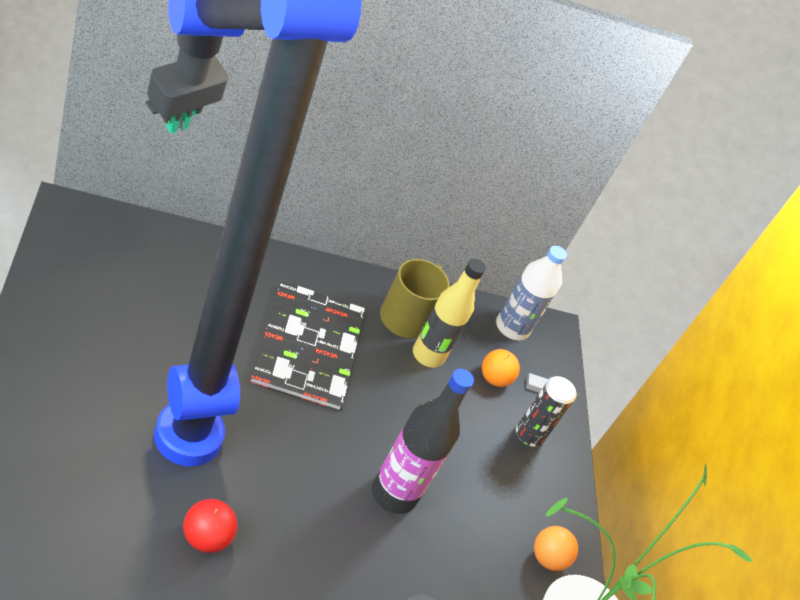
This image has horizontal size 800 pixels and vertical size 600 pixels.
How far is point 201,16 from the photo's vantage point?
1.42 m

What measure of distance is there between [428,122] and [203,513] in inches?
34.90

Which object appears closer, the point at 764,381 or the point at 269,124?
the point at 269,124

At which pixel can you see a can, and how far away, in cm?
(545, 411), 185.2 cm

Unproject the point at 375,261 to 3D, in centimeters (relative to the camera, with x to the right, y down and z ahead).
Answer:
(-5.1, -8.0, 239.4)

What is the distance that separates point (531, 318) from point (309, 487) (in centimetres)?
53.5

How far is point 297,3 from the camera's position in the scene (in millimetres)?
1156

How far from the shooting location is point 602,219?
3593 mm

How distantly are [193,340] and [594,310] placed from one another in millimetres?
1714

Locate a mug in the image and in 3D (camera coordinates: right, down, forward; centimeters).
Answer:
(407, 306), at (1.3, 1.1, 193.8)

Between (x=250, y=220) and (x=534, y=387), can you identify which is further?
(x=534, y=387)

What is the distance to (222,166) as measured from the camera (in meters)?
2.21

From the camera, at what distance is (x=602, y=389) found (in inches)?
122.50

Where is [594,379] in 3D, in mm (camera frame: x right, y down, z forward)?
(529, 216, 3126)

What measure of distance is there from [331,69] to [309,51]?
33.15 inches

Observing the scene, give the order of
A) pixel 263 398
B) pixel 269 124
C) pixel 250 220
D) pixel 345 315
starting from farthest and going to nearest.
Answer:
pixel 345 315, pixel 263 398, pixel 250 220, pixel 269 124

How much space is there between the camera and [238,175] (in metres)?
1.35

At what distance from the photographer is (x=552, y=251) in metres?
1.95

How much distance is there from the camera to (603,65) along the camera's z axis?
201.5cm
